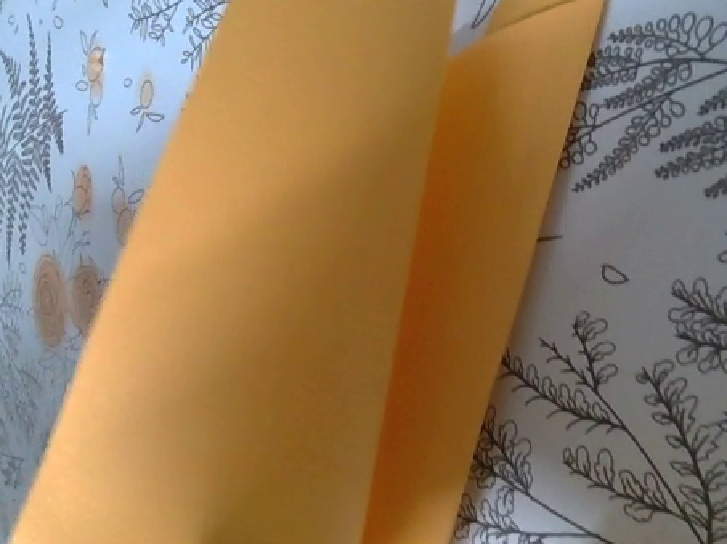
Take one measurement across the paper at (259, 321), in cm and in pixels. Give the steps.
Actual size ≈ 6.2 cm
Opposite edges: (114, 279), (490, 388)
Size in pixels = √((490 - 114)² + (388 - 279)²) = 391 px
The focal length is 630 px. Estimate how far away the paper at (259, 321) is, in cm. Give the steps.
Distance from the camera = focal length × actual size / size in pixels = 630 × 6.2 / 391 = 10.0 cm
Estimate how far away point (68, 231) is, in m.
0.243
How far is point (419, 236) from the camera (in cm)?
11.1
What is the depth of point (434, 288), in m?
0.110
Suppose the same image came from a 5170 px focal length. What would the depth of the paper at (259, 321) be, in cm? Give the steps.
Distance from the camera = focal length × actual size / size in pixels = 5170 × 6.2 / 391 = 82.0 cm
